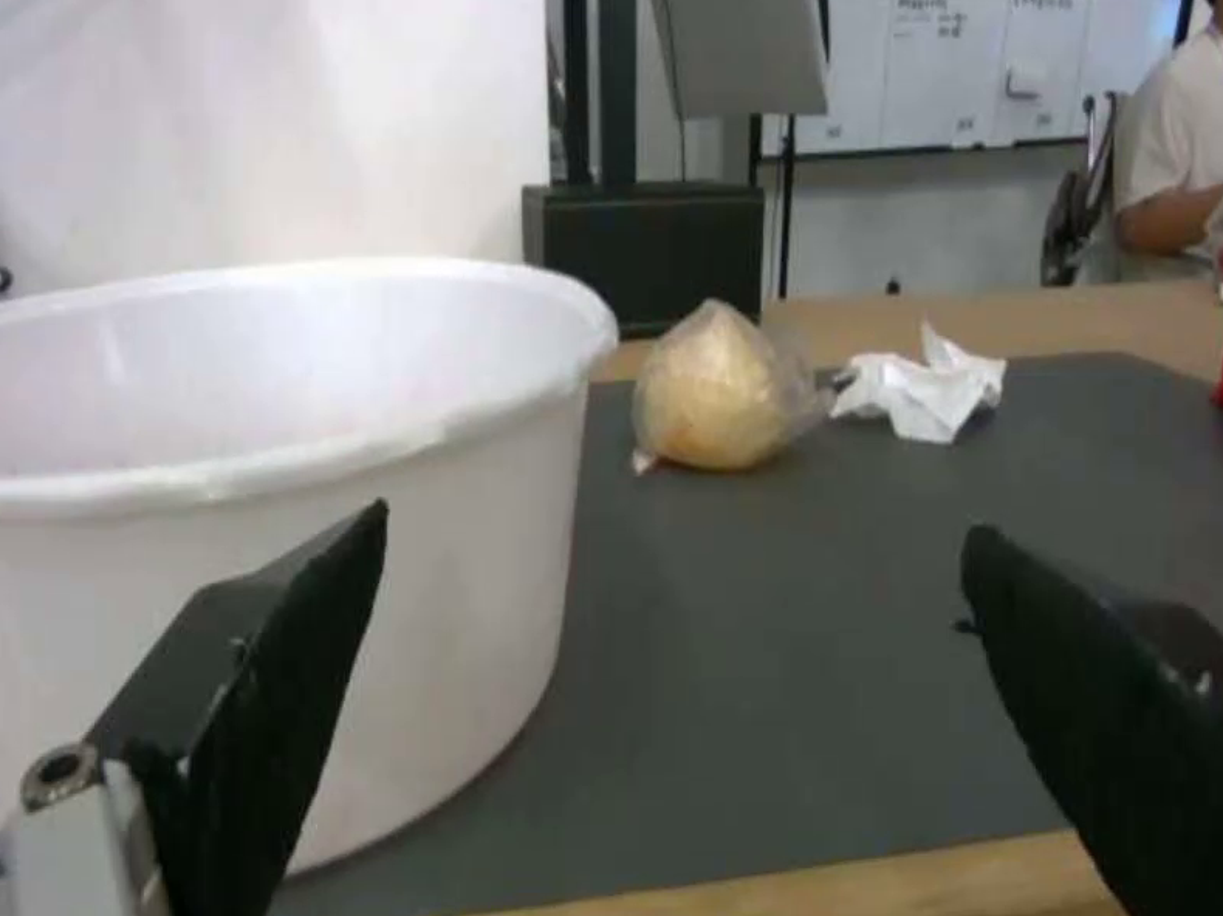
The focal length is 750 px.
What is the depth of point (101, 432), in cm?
28.0
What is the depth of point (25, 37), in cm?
68.6
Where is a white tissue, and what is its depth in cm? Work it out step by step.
Location: (932, 396)
Endpoints: (848, 362), (997, 404)
Apparent size = sqrt((997 - 848)^2 + (404 - 362)^2) = 155 px
Physical size ≈ 9.3 cm
Depth = focal length * physical size / apparent size = 750 * 9.3 / 155 = 45.0 cm
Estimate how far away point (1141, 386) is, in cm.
51.7
